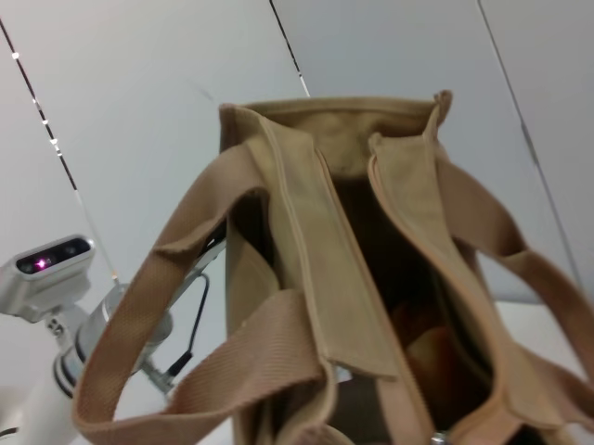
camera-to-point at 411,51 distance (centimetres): 76
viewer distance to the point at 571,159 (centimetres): 64
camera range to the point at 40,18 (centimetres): 78
